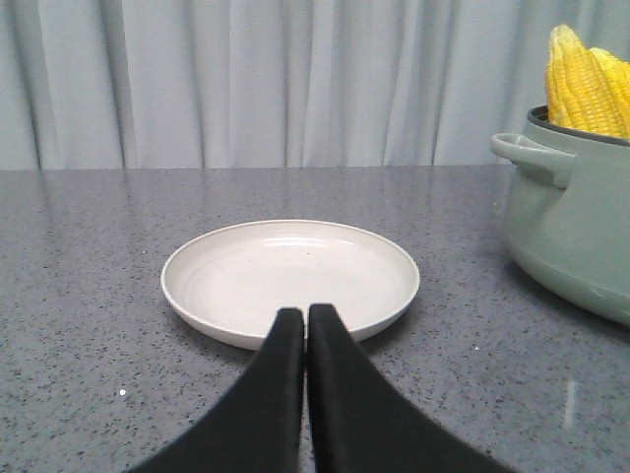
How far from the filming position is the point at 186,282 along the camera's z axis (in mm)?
380

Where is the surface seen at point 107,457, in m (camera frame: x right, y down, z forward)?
(-0.097, 0.119, 0.243)

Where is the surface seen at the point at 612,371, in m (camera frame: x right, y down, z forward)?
(0.193, 0.097, 0.309)

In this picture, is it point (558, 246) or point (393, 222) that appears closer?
point (558, 246)

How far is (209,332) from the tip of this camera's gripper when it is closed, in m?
0.202

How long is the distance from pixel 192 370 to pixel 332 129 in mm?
526

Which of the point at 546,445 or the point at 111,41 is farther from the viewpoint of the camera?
the point at 111,41

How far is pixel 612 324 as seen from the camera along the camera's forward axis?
0.357 metres

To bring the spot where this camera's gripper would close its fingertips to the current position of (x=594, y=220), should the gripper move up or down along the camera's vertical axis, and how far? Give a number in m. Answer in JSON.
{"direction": "up", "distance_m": 0.027}

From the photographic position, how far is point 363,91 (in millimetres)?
762

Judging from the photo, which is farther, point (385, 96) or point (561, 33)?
point (385, 96)

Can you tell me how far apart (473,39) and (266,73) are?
0.314 meters

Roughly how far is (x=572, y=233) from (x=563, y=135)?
0.224 feet

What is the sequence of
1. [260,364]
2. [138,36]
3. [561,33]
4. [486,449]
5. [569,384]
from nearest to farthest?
[260,364]
[486,449]
[569,384]
[561,33]
[138,36]

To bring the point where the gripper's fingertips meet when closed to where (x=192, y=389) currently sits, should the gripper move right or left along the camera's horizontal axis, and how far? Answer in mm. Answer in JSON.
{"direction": "left", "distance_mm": 66}

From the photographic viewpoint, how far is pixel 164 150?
754mm

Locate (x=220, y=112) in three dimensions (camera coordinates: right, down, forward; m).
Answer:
(-0.130, -0.159, 0.753)

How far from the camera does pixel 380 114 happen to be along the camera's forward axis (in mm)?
774

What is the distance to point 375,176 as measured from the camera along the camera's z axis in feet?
2.384

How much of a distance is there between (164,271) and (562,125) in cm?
32.4

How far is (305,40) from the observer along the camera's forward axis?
729mm

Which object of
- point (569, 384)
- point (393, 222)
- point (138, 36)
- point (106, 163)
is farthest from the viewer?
point (106, 163)

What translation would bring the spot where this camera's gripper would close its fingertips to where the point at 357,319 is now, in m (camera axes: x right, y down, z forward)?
(0.038, 0.044, 0.226)

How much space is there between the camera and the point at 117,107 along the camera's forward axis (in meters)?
0.738

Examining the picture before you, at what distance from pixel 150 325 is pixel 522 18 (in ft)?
2.298

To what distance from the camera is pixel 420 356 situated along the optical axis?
32.1cm

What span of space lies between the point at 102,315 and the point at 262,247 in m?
0.146
